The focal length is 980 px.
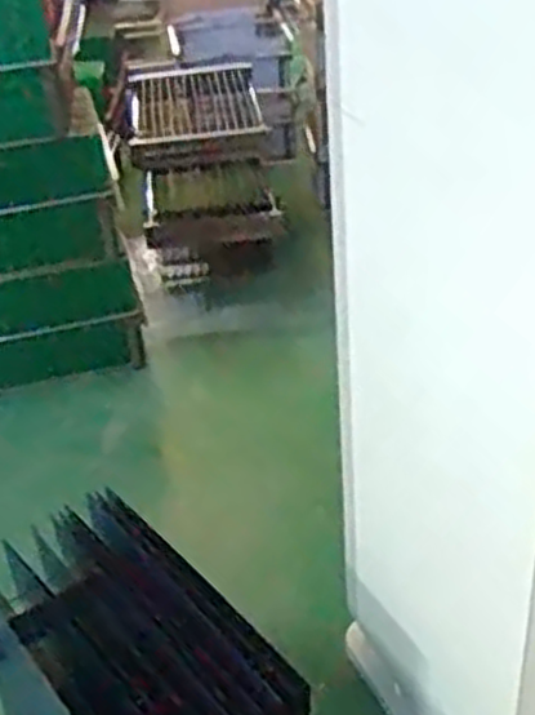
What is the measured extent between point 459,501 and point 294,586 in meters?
0.49

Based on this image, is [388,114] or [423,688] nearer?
[388,114]

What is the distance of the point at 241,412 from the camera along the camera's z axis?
2.52 m

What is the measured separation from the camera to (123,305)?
8.815 feet

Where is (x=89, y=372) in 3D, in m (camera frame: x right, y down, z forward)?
(-0.499, 0.043, 2.743)

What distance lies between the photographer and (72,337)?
107.76 inches

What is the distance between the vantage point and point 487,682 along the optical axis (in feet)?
5.34

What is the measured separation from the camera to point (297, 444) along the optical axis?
2.36 meters

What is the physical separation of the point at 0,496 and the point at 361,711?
3.803 ft

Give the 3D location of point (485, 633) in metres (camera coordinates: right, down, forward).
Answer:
(0.374, 0.472, 1.649)

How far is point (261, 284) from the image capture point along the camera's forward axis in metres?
2.94

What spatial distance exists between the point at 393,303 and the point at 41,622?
879mm

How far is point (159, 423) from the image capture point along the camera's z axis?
2590 millimetres

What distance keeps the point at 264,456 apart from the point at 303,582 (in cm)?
44.6

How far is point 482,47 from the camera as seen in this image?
1332mm

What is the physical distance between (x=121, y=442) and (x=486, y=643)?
1226mm

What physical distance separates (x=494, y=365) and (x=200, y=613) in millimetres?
669

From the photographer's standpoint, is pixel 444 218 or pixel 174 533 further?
pixel 174 533

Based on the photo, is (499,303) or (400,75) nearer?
(400,75)

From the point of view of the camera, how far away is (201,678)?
63.90 inches

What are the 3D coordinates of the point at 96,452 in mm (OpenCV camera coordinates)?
(-448, 248, 2543)

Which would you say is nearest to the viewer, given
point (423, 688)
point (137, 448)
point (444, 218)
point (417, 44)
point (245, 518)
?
point (417, 44)

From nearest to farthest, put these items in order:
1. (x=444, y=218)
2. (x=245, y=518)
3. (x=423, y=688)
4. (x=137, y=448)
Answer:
(x=444, y=218) → (x=423, y=688) → (x=245, y=518) → (x=137, y=448)
